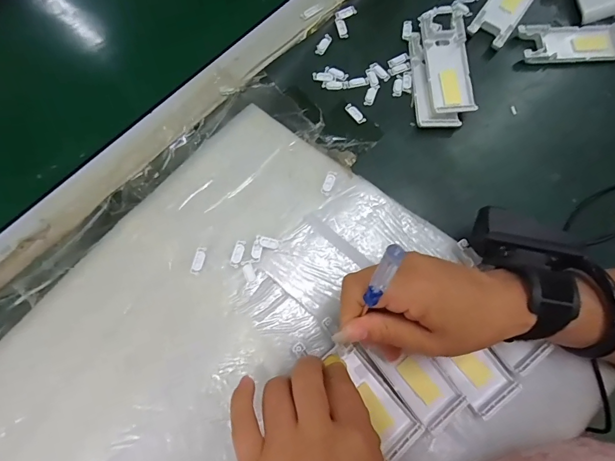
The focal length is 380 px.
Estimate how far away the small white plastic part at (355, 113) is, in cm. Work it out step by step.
Opposite edges: (347, 104), (364, 122)
True size ≈ 2.4 cm
Apparent size = √((364 − 347)² + (122 − 104)²) = 25 px
Depth = focal length × true size ÷ apparent size = 380 × 2.4 ÷ 25 = 36.5 cm
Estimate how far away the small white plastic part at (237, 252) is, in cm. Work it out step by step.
Opposite edges: (242, 240), (234, 267)
True size ≈ 2.3 cm
Apparent size = √((242 − 234)² + (267 − 240)²) = 28 px
Depth = focal length × true size ÷ apparent size = 380 × 2.3 ÷ 28 = 31.2 cm
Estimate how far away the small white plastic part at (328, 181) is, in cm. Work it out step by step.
Opposite edges: (333, 171), (324, 194)
True size ≈ 2.1 cm
Apparent size = √((333 − 324)² + (194 − 171)²) = 25 px
Depth = focal length × true size ÷ apparent size = 380 × 2.1 ÷ 25 = 31.9 cm
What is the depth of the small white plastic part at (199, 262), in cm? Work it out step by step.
Opposite edges: (202, 247), (194, 273)
True size ≈ 2.2 cm
Apparent size = √((202 − 194)² + (273 − 247)²) = 27 px
Depth = focal length × true size ÷ apparent size = 380 × 2.2 ÷ 27 = 31.0 cm
